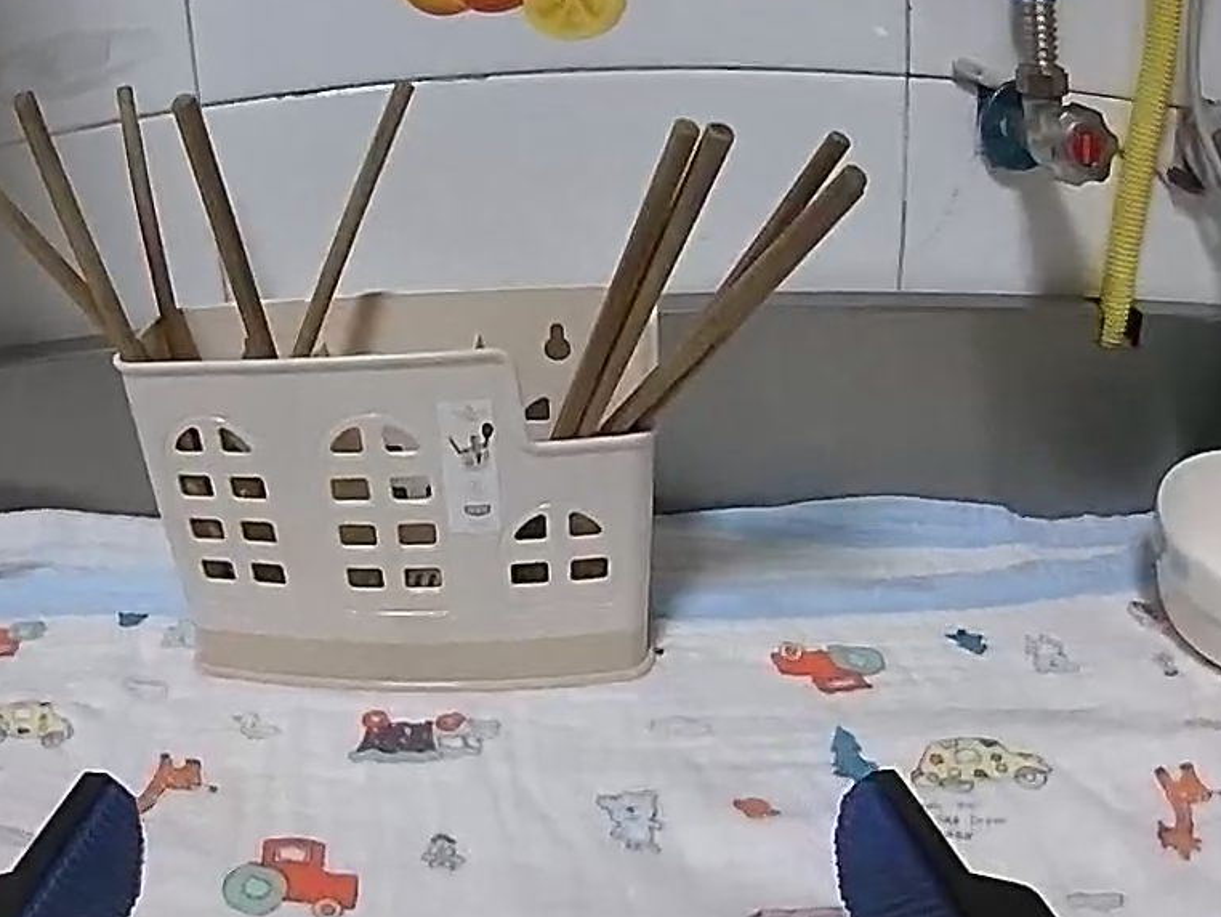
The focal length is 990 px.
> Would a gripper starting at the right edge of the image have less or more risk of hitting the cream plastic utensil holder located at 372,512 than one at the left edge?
less
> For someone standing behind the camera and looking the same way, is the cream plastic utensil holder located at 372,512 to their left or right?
left
